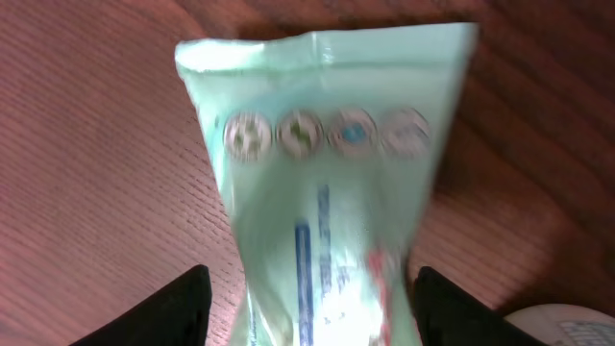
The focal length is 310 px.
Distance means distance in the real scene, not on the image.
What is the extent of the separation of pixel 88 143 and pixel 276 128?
96 mm

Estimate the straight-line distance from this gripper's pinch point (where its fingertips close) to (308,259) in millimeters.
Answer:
9

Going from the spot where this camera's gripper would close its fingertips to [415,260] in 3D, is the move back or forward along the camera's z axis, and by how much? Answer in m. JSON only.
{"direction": "forward", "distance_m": 0.032}

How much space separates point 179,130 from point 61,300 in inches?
4.59

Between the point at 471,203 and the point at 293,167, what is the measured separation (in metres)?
0.073

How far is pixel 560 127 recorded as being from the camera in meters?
0.110

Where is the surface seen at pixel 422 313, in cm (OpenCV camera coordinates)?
(3.2, 3.9, 8.7)

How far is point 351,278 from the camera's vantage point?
0.092 m

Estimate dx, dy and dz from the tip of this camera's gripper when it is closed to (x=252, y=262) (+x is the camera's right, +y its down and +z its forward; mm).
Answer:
(-17, -6, 0)

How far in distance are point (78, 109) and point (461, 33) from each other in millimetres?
156

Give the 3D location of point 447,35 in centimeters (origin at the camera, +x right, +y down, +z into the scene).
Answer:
(4.7, -4.7, 10.6)

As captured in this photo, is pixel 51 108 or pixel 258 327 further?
pixel 51 108

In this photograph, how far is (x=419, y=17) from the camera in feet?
0.354

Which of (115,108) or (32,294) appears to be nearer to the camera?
(115,108)

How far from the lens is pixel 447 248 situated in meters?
0.124

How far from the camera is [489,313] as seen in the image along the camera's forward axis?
0.065 m

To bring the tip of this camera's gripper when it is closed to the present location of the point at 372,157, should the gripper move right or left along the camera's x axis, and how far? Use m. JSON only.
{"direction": "right", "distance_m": 0.020}

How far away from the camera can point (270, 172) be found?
0.316ft

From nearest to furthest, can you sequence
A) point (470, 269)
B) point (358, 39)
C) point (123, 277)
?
point (358, 39), point (470, 269), point (123, 277)

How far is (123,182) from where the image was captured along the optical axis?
0.455ft

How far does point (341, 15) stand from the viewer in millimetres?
111

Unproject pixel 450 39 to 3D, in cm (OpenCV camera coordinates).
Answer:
(4.8, -4.6, 10.6)

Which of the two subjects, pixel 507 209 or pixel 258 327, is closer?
pixel 258 327

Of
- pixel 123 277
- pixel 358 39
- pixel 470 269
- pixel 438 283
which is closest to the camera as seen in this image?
pixel 438 283

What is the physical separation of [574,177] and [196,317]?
137mm

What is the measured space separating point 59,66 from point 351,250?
14.1cm

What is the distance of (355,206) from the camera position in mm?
93
